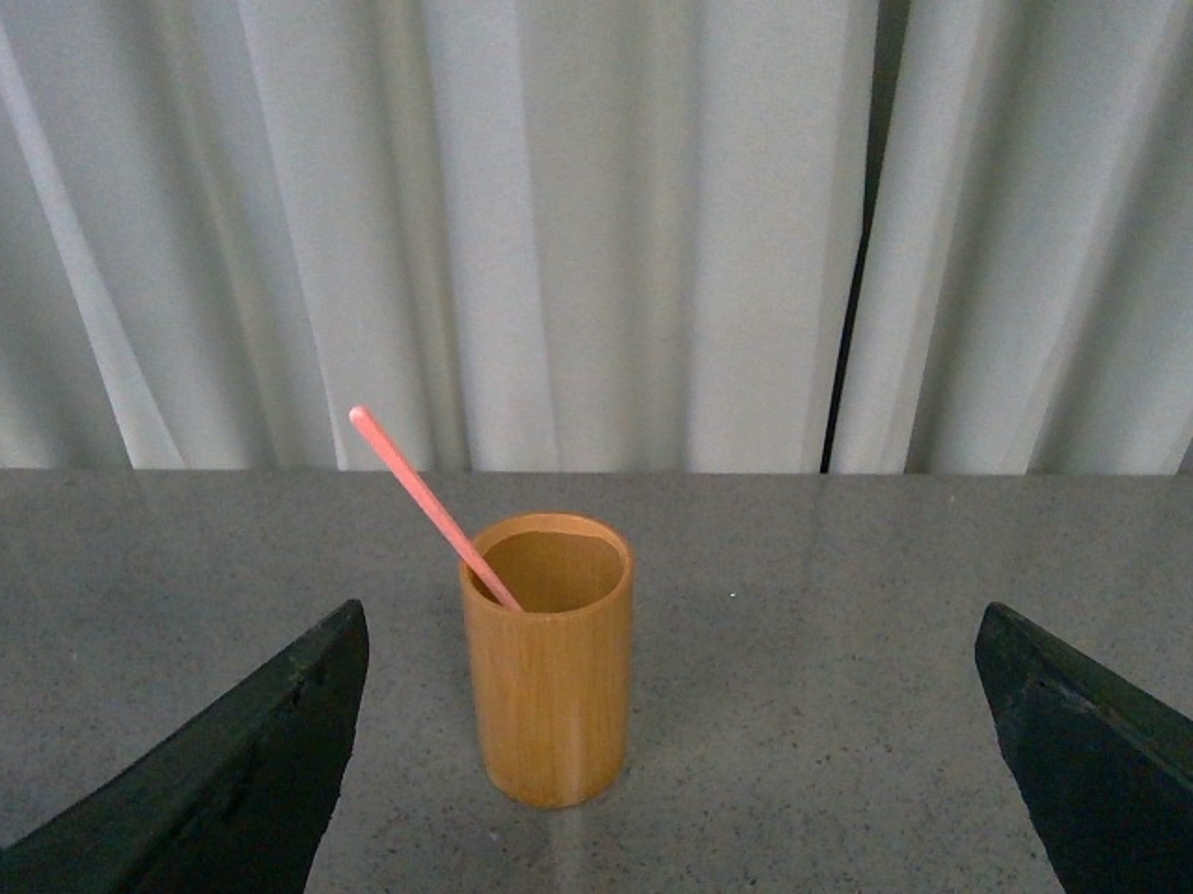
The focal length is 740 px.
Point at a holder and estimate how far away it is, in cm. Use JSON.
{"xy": [548, 658], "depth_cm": 32.1}
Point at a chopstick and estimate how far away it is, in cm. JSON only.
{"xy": [429, 503], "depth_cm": 32.1}
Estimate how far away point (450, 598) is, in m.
0.52
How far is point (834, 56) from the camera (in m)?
0.48
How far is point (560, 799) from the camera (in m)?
0.37
